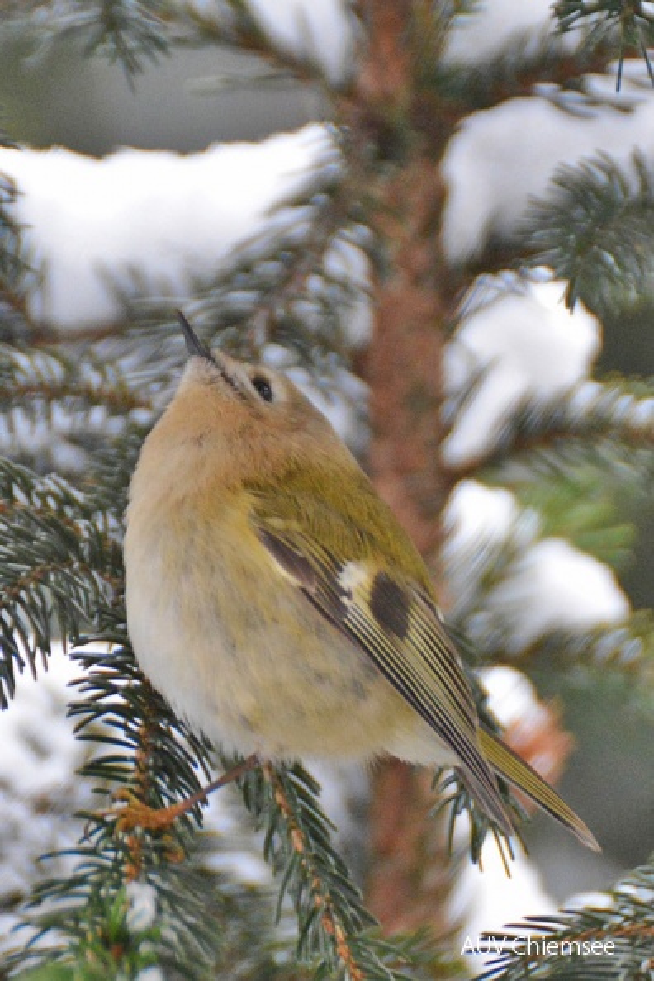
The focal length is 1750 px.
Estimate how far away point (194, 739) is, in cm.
22.0
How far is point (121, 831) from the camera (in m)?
0.194
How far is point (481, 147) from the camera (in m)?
0.260
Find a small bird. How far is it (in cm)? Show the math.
Location: (293, 593)
Endpoints: (159, 420), (590, 846)
Span in the image = √((590 − 159)² + (846 − 420)²) = 606 px
Real span ≈ 8.0 cm
Distance from the camera = focal length × real span ÷ span in the image = 1750 × 8.0 ÷ 606 = 23.1 cm
